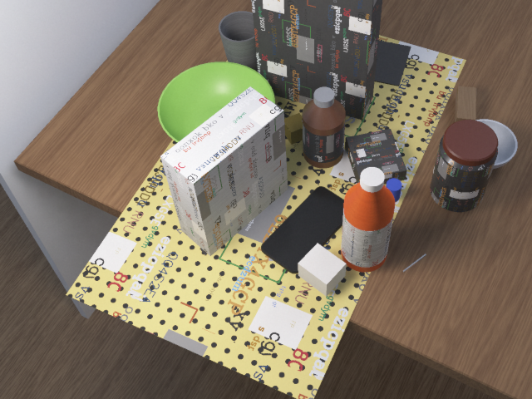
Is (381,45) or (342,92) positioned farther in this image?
(381,45)

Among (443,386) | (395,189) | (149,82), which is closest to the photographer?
(395,189)

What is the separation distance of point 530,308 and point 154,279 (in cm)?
53.3

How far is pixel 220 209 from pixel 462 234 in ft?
1.18

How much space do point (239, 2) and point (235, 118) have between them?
488 millimetres

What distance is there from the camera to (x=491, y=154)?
1004mm

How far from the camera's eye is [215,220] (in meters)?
1.03

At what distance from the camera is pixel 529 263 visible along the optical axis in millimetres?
1053

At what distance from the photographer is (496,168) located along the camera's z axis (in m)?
1.15

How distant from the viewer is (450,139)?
102.1cm

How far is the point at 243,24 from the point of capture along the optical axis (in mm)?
1247

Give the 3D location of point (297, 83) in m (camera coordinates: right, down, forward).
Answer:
(0.051, -0.191, 1.207)

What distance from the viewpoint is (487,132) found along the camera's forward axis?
3.360 feet

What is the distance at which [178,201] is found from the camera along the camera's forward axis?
1028mm

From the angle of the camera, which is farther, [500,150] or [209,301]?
[500,150]

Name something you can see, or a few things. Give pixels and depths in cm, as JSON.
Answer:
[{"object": "bottle", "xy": [323, 130], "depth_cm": 108.6}]

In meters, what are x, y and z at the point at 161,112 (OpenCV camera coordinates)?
(-0.168, -0.140, 1.185)

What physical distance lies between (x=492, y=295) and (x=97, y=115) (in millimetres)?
704
